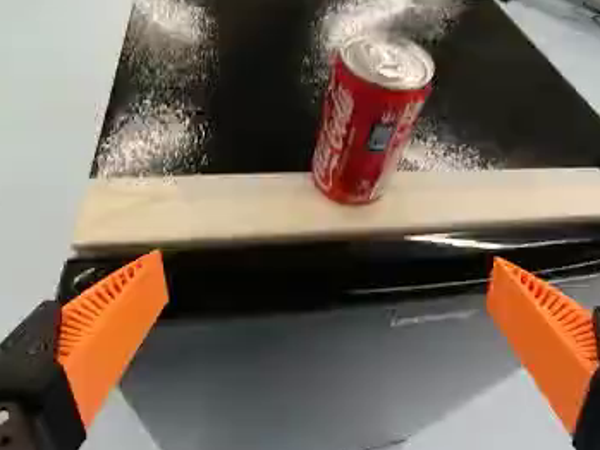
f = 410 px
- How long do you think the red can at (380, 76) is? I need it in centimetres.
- It's 11.0 centimetres long.
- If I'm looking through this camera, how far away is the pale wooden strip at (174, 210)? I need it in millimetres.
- That's 271 millimetres.
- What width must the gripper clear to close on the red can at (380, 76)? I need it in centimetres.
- It measures about 5.5 centimetres.
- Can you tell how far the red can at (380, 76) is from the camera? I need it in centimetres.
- The depth is 22.2 centimetres.
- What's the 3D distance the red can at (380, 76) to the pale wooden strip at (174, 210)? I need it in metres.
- Estimated: 0.158 metres.
